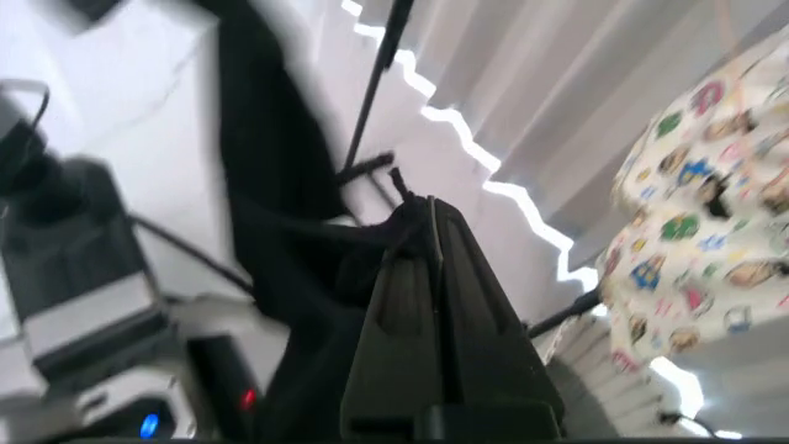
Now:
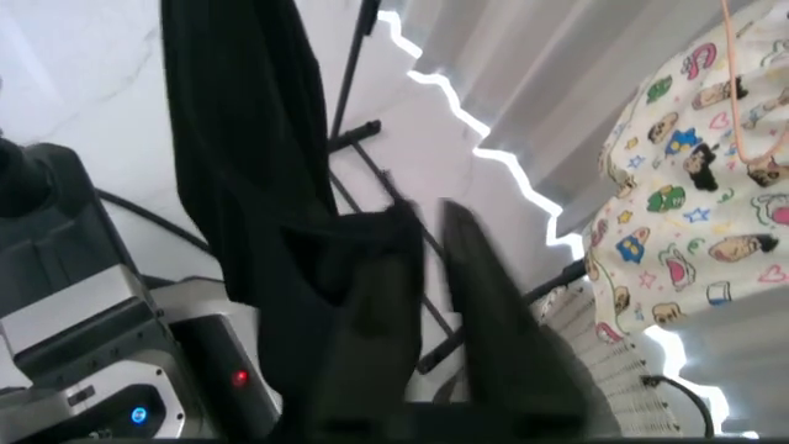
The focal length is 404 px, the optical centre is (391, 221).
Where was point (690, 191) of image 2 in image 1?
[704, 220]
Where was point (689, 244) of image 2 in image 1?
[705, 270]
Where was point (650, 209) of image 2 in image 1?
[663, 237]
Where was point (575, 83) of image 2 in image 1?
[584, 121]
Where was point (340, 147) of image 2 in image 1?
[355, 176]
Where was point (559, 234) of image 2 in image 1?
[570, 269]
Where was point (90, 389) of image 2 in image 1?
[103, 395]
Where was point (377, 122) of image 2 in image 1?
[390, 154]
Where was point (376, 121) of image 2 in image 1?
[389, 153]
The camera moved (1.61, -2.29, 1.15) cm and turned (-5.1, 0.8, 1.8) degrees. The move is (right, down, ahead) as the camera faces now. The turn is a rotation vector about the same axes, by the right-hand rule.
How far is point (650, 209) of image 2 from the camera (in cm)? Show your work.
Same point in image 1: (663, 237)
Lens distortion: small
Corrected for the turn = (663, 237) rotated by (5.1, -0.8, -1.8) degrees = (655, 193)
Shift in y = 193 - 209 = -16 px
Pixels from centre = 193 - 221 = -28 px
Depth = (focal length · move down - pixels from centre · move ahead) / shift = (404 · (-2.29) - (-28) · 1.15) / (-16) = (-925.16 - (-32.2)) / (-16) = -892.96 / (-16) = 55.8 cm
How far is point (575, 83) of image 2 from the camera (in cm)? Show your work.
Same point in image 1: (584, 121)
Lens distortion: small
Corrected for the turn = (584, 121) rotated by (5.1, -0.8, -1.8) degrees = (578, 77)
Shift in y = 77 - 83 = -6 px, too small to triangulate
Estimated depth ≈ 118.3 cm
